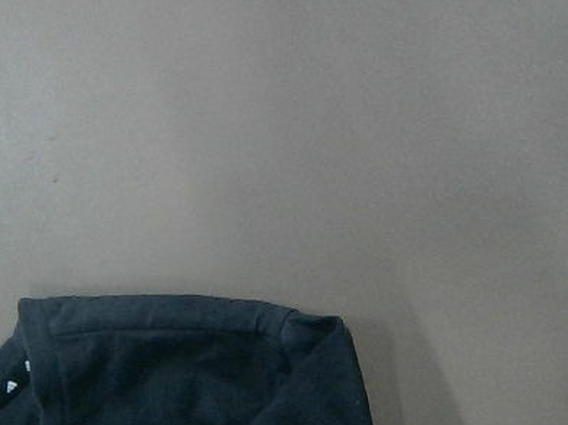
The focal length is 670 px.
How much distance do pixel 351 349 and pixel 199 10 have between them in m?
0.160

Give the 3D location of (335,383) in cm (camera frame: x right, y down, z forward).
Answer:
(1.9, 6.5, 25.9)

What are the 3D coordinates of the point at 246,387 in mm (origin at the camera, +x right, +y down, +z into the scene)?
(-16, 73, 284)

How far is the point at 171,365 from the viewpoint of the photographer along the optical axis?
0.994ft

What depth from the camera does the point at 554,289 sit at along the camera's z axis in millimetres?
230

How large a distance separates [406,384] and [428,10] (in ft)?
0.458

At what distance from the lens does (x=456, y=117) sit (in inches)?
9.64

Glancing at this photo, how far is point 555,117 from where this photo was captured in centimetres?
22.9

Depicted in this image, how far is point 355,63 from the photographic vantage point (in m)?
0.263

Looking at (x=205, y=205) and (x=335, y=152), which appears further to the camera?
(x=205, y=205)

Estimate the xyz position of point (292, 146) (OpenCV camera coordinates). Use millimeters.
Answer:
(4, -27, 276)

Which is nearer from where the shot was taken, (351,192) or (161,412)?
(351,192)

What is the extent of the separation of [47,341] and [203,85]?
0.489 feet

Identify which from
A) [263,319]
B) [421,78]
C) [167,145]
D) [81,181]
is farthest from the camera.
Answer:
[81,181]

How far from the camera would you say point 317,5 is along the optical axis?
0.887 ft

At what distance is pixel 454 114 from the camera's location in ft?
0.804

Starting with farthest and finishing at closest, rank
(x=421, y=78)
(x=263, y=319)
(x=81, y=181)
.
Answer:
1. (x=81, y=181)
2. (x=263, y=319)
3. (x=421, y=78)

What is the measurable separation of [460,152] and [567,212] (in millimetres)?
41

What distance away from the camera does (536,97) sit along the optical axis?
0.232 metres

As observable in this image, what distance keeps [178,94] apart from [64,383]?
15.0 cm

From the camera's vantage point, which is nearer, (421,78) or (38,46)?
(421,78)

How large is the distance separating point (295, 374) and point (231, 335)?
0.035 m

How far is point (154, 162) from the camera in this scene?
30.9 cm
